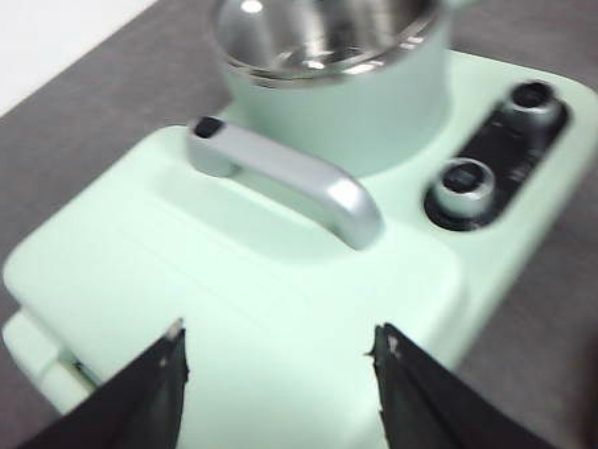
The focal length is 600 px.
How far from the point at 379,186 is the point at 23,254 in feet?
0.772

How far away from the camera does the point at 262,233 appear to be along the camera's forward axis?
0.347m

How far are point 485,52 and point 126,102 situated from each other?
36.3cm

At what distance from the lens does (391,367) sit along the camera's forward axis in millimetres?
103

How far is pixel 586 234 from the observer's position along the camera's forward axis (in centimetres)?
40.4

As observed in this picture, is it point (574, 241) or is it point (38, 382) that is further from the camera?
point (574, 241)

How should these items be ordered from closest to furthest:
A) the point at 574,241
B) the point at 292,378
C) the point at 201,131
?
the point at 292,378 → the point at 201,131 → the point at 574,241

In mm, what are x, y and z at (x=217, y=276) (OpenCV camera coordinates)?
(-46, 29, 335)

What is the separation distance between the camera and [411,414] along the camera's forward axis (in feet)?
0.315

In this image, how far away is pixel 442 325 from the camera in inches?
11.73

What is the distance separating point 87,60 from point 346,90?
18.37 inches

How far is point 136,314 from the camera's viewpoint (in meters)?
0.332

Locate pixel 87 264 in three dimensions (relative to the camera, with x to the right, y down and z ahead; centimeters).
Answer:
(-12.9, 2.5, 36.6)

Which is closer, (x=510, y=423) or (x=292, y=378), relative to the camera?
(x=510, y=423)

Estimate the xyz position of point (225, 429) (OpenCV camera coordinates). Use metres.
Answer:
(-0.034, 0.094, 0.277)

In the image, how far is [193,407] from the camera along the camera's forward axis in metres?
0.288

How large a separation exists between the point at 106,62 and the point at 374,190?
1.441 ft

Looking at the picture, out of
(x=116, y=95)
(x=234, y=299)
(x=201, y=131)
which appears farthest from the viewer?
(x=116, y=95)

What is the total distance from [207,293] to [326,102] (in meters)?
0.131

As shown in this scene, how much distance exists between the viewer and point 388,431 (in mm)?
111

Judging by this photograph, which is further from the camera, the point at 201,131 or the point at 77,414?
the point at 201,131

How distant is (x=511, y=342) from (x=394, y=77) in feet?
0.569

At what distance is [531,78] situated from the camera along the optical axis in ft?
1.414
